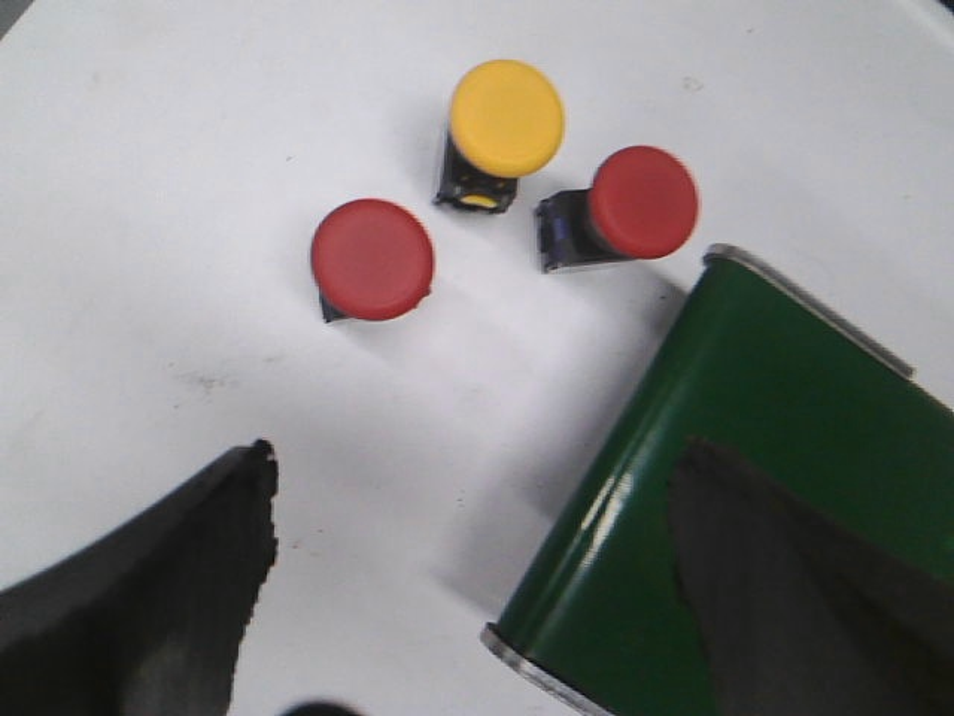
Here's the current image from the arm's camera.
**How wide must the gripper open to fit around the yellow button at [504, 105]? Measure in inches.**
1.4

